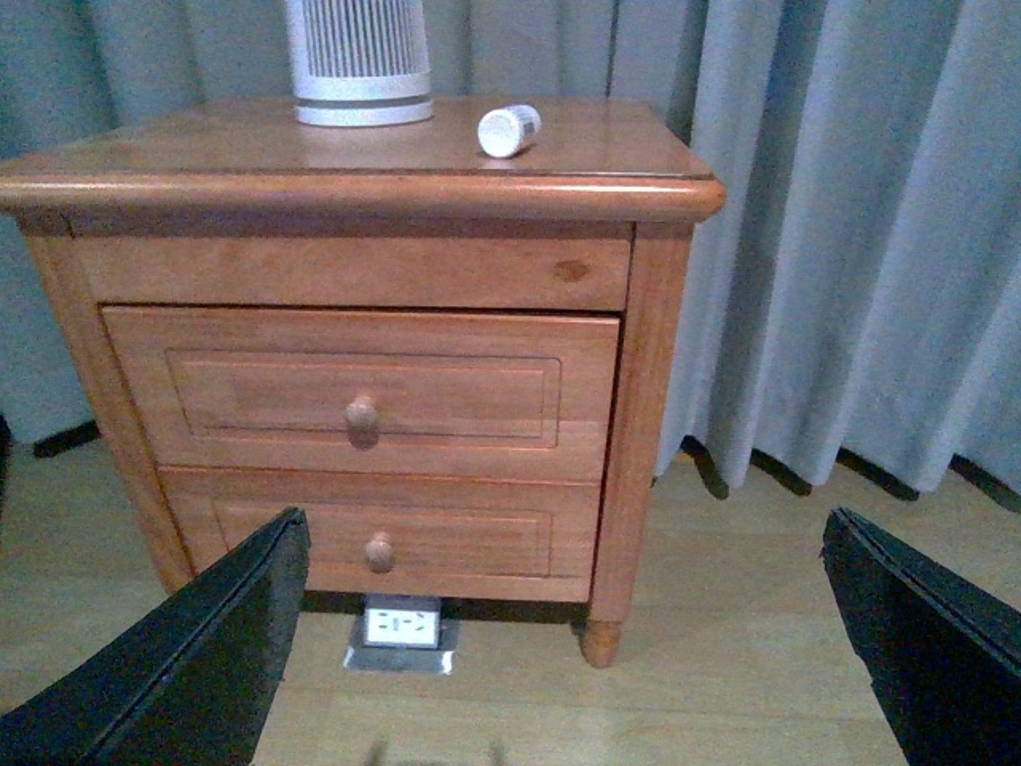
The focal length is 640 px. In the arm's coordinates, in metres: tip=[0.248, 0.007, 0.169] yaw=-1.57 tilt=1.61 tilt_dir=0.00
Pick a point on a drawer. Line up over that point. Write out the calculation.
Drawer: at (364, 398)
Where the gripper would land: below the picture
Gap right in the picture ≈ -0.127 m
Gap up in the picture ≈ 0.355 m
Picture right, in the arm's axes = (cos(yaw), sin(yaw)) = (cos(-1.57), sin(-1.57)) = (0.001, -1.000)
Picture up, in the arm's axes = (-sin(yaw), cos(yaw)) = (1.000, 0.001)
Move = gap right * picture right + gap up * picture up = -0.127 * (0.001, -1.000) + 0.355 * (1.000, 0.001) = (0.355, 0.127) m
Goal = tip + move = (0.248, 0.007) + (0.355, 0.127) = (0.603, 0.134) m
Length of the move = sqrt(0.355^2 + 0.127^2) = 0.377 m
Lined up before the move (within 0.02 m)? 0.377 >= 0.02, so no
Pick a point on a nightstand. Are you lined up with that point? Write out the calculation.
Nightstand: at (624, 367)
Where the gripper would land: below the picture
Gap right in the picture ≈ 0.071 m
Gap up in the picture ≈ 0.342 m
Picture right, in the arm's axes = (cos(yaw), sin(yaw)) = (cos(-1.57), sin(-1.57)) = (0.001, -1.000)
Picture up, in the arm's axes = (-sin(yaw), cos(yaw)) = (1.000, 0.001)
Move = gap right * picture right + gap up * picture up = 0.071 * (0.001, -1.000) + 0.342 * (1.000, 0.001) = (0.342, -0.071) m
Goal = tip + move = (0.248, 0.007) + (0.342, -0.071) = (0.590, -0.064) m
Length of the move = sqrt(0.342^2 + (-0.071)^2) = 0.349 m
Lined up (within 0.02 m)? 0.349 >= 0.02, so no
